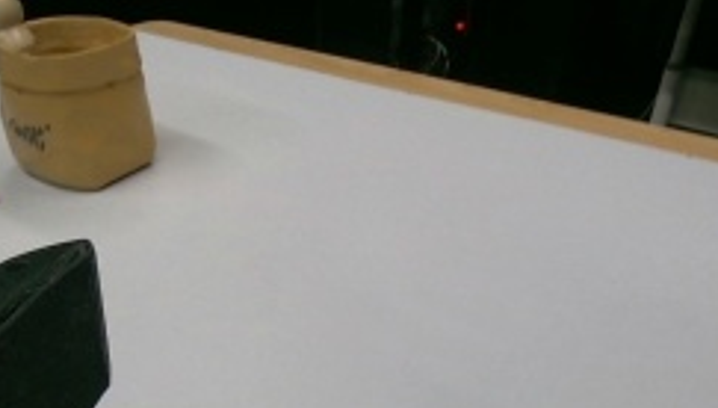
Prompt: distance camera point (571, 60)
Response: 66.8 in.

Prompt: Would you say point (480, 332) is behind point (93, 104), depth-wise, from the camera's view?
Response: No.

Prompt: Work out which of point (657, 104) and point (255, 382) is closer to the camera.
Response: Point (255, 382).

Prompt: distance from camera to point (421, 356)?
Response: 9.5 in.

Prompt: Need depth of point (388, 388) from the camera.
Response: 8.9 in.

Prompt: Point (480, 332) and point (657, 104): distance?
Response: 59.3 in.

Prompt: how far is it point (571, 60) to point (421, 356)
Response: 63.4 in.

